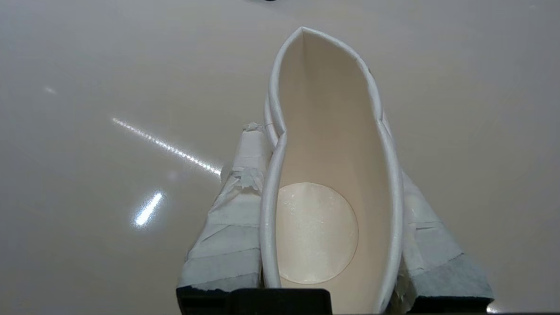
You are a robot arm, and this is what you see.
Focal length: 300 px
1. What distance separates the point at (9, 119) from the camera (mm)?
231
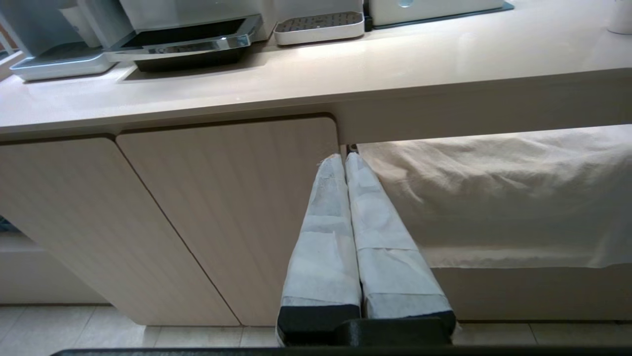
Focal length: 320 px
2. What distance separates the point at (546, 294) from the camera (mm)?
896
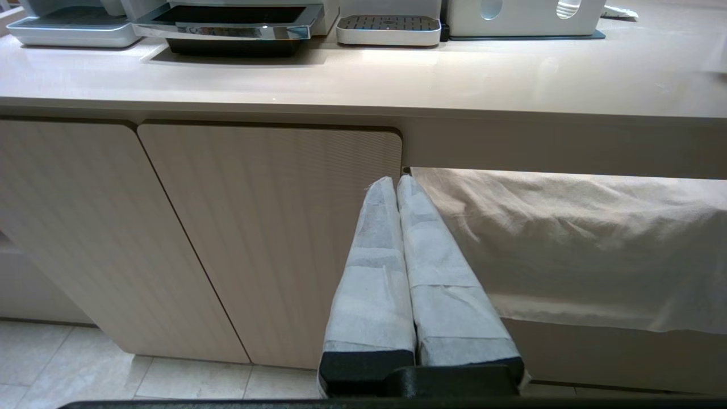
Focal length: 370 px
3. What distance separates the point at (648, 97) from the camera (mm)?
508
